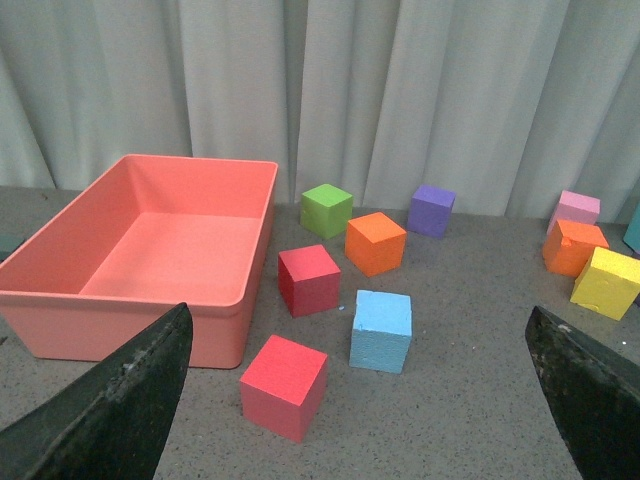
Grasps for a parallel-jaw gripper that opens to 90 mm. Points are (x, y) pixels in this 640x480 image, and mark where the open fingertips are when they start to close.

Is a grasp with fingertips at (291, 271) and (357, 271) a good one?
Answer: No

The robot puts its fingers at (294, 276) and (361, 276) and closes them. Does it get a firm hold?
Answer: No

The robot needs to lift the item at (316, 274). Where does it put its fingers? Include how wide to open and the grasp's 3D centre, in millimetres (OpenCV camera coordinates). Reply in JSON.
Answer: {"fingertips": [[275, 273], [342, 290]], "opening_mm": 90, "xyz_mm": [-14, 45, 506]}

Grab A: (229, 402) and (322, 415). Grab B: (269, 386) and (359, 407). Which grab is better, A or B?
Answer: A

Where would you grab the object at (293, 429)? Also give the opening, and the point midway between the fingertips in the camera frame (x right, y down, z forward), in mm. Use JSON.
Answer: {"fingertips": [[236, 395], [332, 384]], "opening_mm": 90, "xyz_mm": [-32, 135, 374]}

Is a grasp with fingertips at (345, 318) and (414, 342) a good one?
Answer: Yes

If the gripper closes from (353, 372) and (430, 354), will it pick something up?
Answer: No

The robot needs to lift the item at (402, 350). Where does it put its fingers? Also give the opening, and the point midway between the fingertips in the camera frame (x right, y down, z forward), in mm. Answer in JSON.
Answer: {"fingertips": [[343, 325], [416, 337]], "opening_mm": 80, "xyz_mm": [66, 94, 439]}

